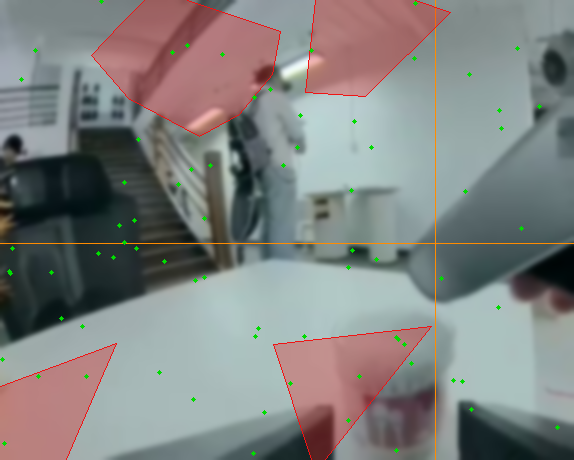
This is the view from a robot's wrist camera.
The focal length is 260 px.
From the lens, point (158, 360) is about 1 foot away.
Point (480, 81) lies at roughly 6 feet from the camera.
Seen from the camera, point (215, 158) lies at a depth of 10 feet.
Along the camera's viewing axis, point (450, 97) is 7 feet out.
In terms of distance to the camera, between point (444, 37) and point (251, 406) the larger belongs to point (444, 37).
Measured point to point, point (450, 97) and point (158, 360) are 9 feet apart.
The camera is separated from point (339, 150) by 10 feet.
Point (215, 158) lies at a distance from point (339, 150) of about 4 feet.
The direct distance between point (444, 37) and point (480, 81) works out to 2 feet.
